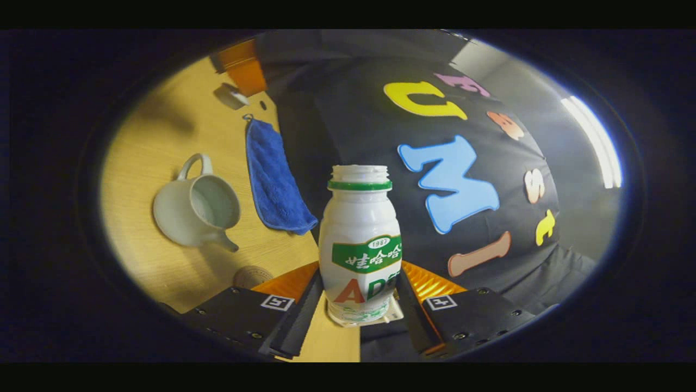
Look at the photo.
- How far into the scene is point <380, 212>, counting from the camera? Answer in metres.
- The distance between the lens and point <380, 212> is 0.097 metres.
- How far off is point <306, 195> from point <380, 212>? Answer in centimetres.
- distance from point <380, 212> to point <306, 195> is roughly 44.5 centimetres
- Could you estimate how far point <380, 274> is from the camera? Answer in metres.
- The estimated depth of point <380, 274> from the camera is 0.102 metres.
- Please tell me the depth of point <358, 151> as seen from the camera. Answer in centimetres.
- Point <358, 151> has a depth from the camera of 49.1 centimetres.
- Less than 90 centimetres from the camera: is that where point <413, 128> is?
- yes
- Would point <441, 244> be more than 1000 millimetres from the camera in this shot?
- no
